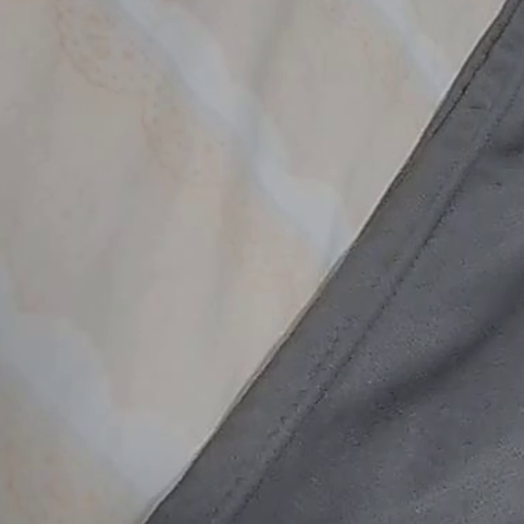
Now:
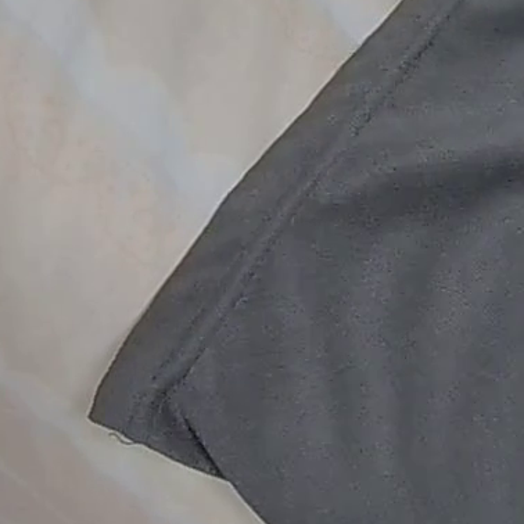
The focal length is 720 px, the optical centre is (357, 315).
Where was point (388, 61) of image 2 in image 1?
[197, 519]
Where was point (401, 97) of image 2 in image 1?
out of view
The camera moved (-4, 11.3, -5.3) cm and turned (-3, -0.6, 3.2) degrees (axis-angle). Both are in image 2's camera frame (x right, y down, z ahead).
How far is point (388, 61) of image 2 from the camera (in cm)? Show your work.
In image 1: (197, 519)
Lens distortion: too large to triangulate
Depth by eye ≈ 20.6 cm
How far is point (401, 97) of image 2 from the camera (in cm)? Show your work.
In image 1: out of view, so can't triangulate
Depth by eye ≈ 20.6 cm
